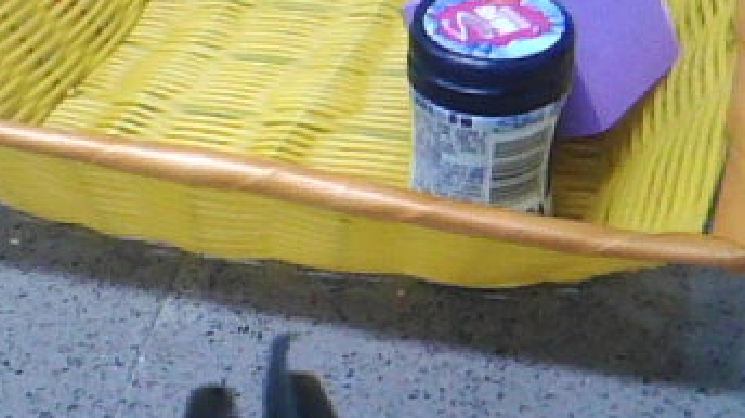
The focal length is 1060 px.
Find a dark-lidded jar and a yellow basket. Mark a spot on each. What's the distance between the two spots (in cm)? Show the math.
Dark-lidded jar: pixel (488, 102), depth ≈ 30.4 cm
Yellow basket: pixel (265, 163), depth ≈ 29.8 cm
Offset in the image plane ≈ 6.6 cm
Depth offset = 30.4 - 29.8 = 0.6 cm
Distance = √(offset in the image plane² + depth offset²) = √(6.6² + 0.6²) = 6.6 cm
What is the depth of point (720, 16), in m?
0.37
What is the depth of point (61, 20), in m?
0.45
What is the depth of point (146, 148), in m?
0.31
